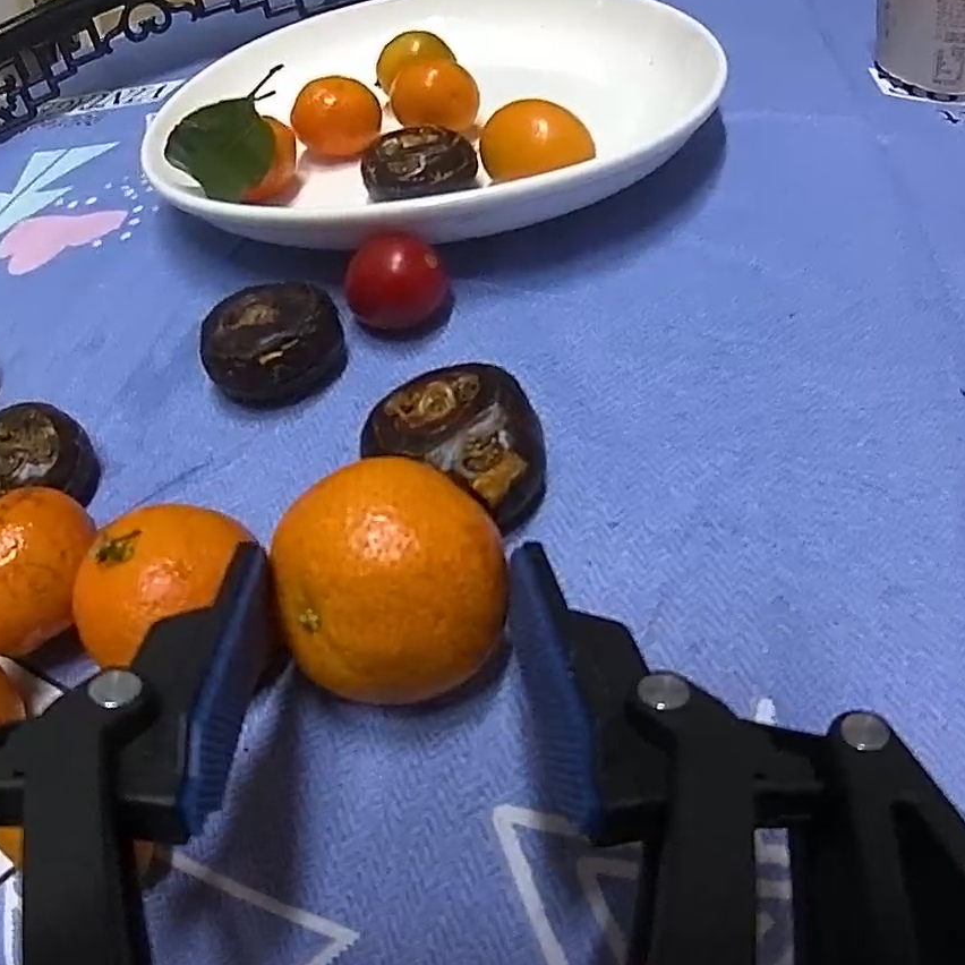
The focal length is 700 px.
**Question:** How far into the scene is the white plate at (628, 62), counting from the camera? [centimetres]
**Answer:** 29.4 cm.

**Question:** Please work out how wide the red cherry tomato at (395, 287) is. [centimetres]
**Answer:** 3.0 cm.

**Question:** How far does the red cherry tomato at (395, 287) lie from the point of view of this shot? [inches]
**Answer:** 7.6 in.

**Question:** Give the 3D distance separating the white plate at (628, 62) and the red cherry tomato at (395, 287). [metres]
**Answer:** 0.196 m.

